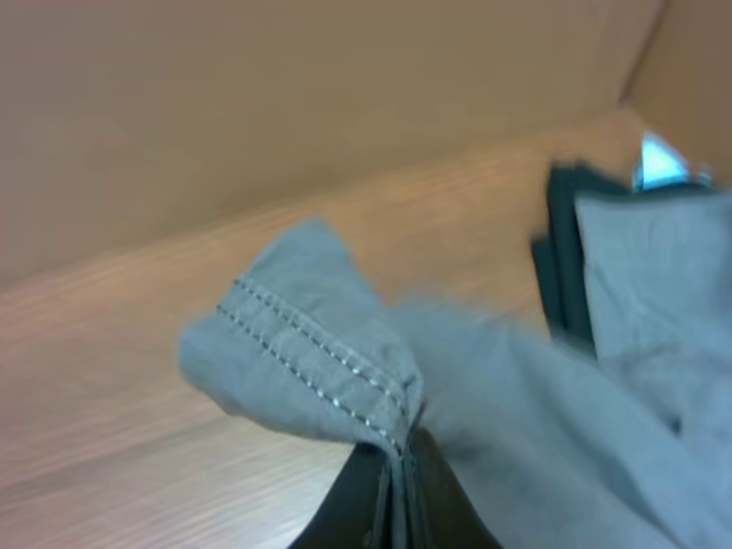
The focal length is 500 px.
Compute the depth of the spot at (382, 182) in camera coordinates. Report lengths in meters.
approximately 0.460 meters
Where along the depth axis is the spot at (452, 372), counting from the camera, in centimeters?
approximately 33.2 centimeters
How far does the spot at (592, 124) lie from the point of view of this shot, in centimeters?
approximately 50.4 centimeters
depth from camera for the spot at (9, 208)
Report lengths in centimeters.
approximately 34.7 centimeters
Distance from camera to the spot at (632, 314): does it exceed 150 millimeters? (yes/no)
yes
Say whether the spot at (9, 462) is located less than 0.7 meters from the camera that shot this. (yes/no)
yes
